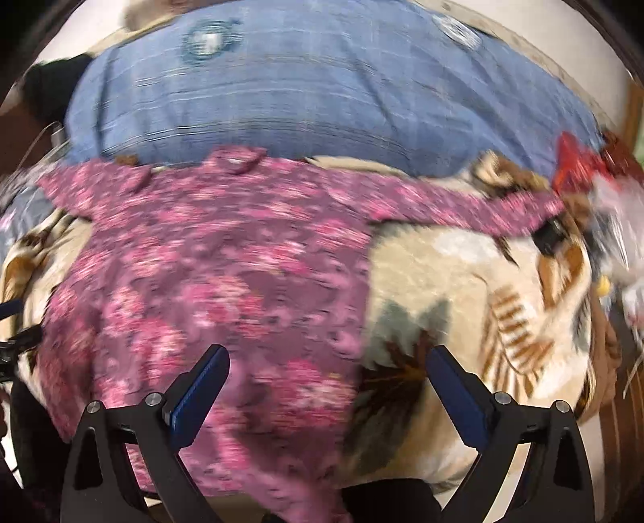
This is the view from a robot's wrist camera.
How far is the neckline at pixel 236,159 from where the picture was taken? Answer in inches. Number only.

14.3

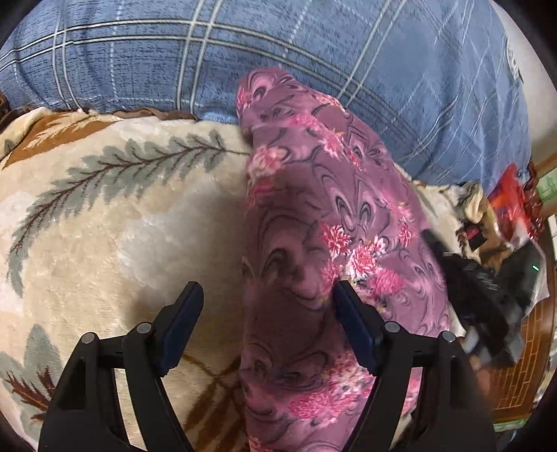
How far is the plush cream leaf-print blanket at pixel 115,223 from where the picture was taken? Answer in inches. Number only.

4.8

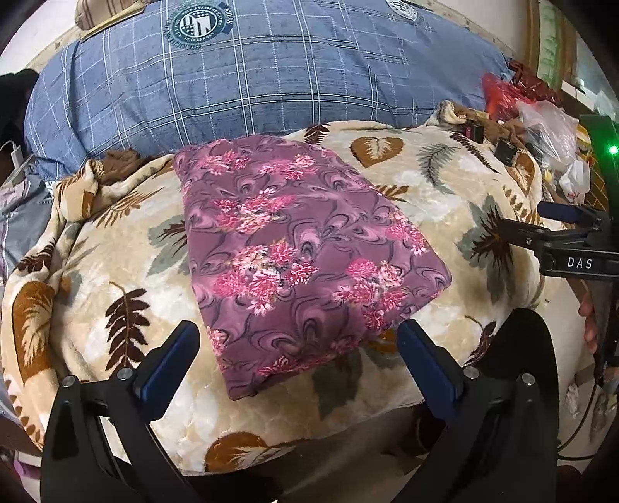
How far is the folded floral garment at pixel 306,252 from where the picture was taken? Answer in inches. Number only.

6.8

